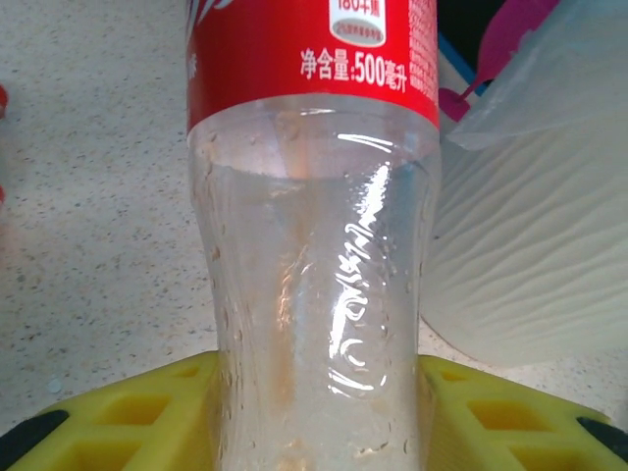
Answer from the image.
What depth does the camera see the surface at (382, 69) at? 6.9 cm
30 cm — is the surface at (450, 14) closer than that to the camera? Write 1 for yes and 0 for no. 0
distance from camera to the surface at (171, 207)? 30.2 cm
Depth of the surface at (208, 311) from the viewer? 27.4 cm
